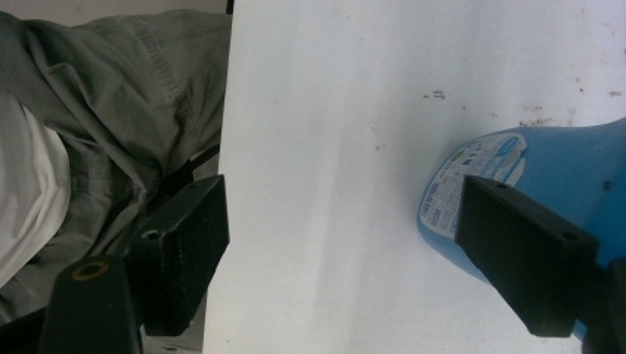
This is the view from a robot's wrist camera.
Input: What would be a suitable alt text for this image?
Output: A gripper's view of a blue labelled container on a white surface, with a person's clothing at the left.
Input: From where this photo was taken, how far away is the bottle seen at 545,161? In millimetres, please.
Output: 119 mm.
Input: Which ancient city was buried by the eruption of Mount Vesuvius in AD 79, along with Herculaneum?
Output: The city was Pompeii.
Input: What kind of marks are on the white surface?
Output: Small dark specks and smudges
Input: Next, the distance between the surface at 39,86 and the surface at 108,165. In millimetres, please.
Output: 94 mm.
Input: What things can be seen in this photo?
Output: A blue container with a label, a white surface, black gripper parts, and someone in greyish-green and white clothing.
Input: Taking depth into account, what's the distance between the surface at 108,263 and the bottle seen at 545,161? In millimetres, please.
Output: 142 mm.
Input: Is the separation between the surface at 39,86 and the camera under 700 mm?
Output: Yes.
